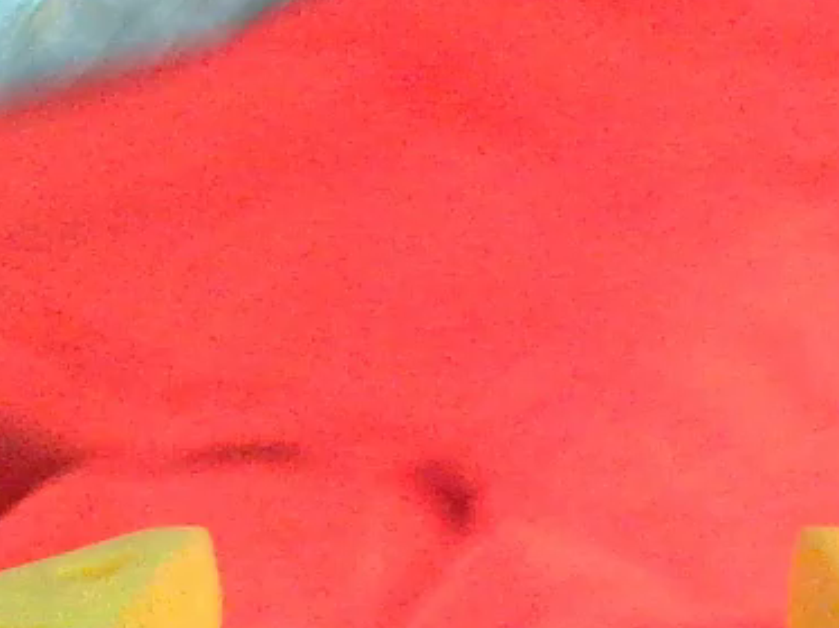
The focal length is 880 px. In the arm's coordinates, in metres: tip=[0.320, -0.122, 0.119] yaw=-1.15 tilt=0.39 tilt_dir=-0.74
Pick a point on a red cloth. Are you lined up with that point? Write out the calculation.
Red cloth: at (564, 265)
Going straight down, the gripper lands at: (319, 261)
Error right in the image ≈ 0.061 m
Error up in the image ≈ -0.009 m
Image right, in the arm's axes = (cos(yaw), sin(yaw)) = (cos(-1.15), sin(-1.15)) = (0.408, -0.913)
Image up, in the arm's axes = (-sin(yaw), cos(yaw)) = (0.913, 0.408)
Move = error right × image right + error up × image up = 0.061 × (0.408, -0.913) + (-0.009) × (0.913, 0.408) = (0.017, -0.059) m
Goal = tip + move = (0.320, -0.122) + (0.017, -0.059) = (0.337, -0.181) m
Length of the move = √(0.017² + (-0.059)²) = 0.061 m
Lined up (within 0.02 m)? 0.061 ≥ 0.02, so no
